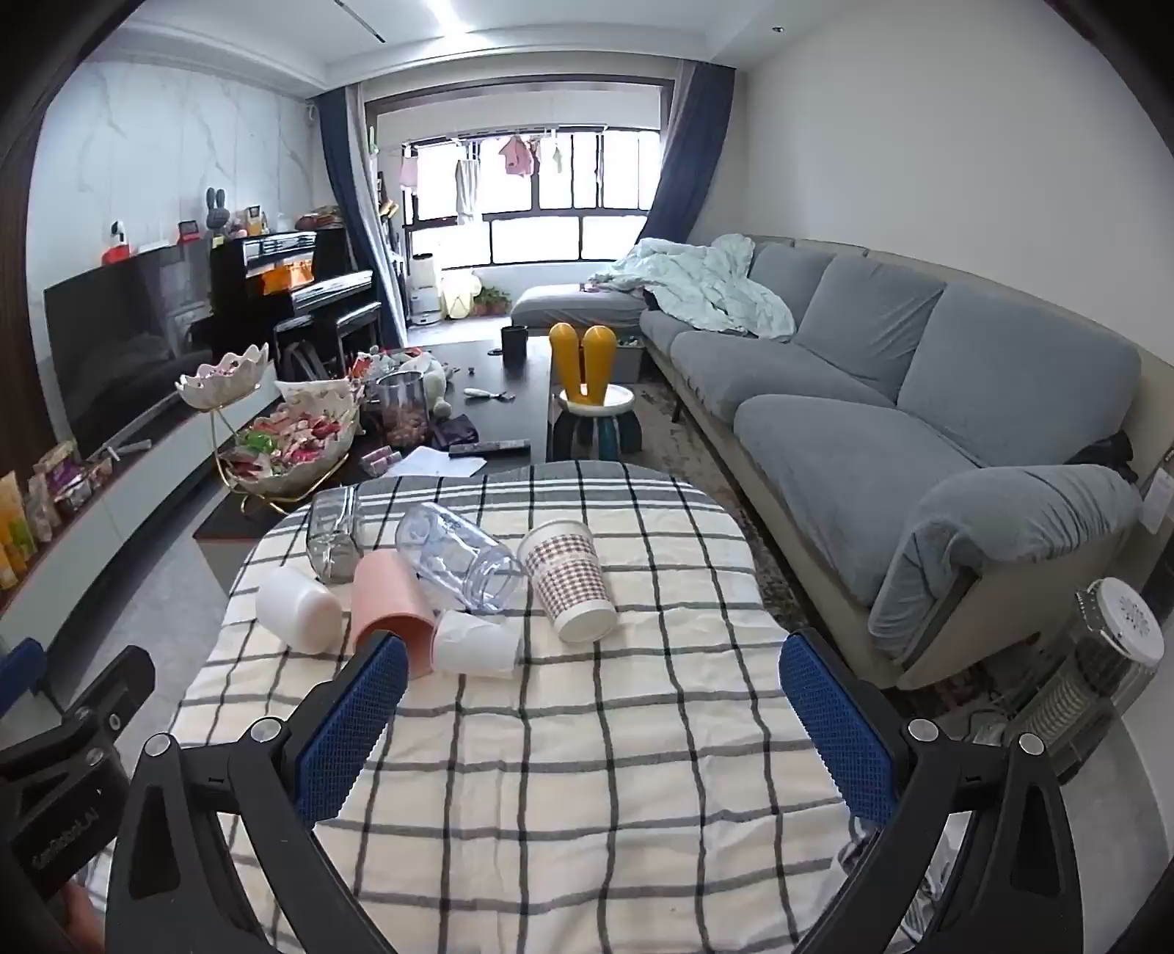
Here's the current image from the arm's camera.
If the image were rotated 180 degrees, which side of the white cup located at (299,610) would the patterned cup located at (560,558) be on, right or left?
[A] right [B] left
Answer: B
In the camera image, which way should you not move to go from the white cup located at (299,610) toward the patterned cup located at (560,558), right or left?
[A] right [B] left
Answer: B
